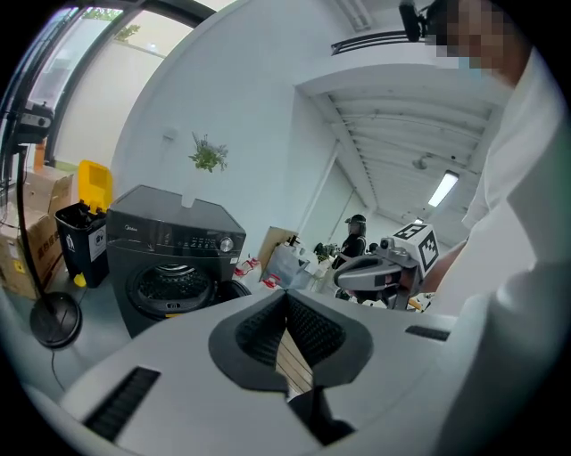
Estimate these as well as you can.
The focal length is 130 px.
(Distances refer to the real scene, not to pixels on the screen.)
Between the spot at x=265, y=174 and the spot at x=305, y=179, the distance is 683 mm.
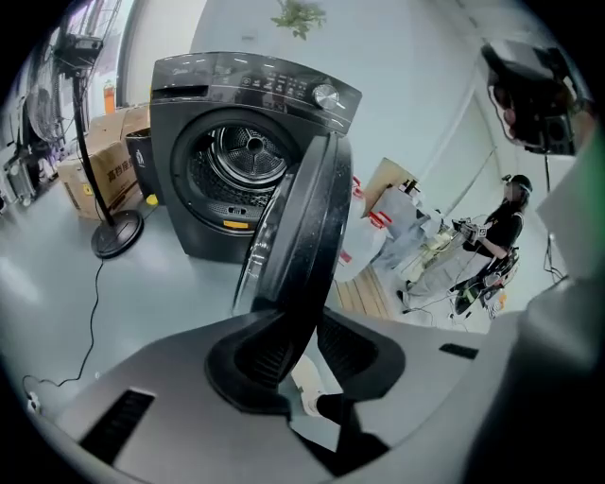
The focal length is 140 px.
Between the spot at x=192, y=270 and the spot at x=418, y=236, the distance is 1766 mm.
